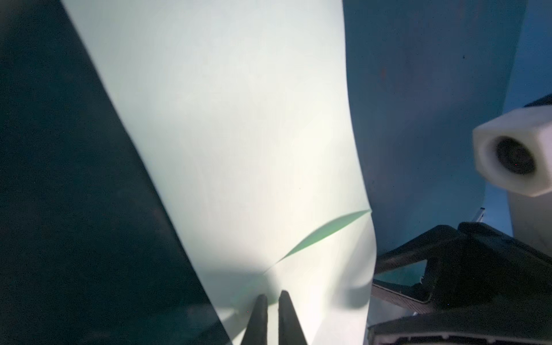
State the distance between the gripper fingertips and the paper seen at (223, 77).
approx. 9.0 centimeters
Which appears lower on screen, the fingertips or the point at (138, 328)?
the point at (138, 328)
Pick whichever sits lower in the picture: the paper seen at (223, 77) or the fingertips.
the fingertips
